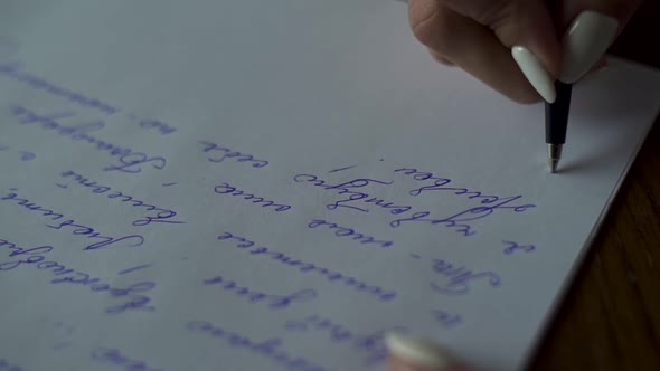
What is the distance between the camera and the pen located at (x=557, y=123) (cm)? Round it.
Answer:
36 cm
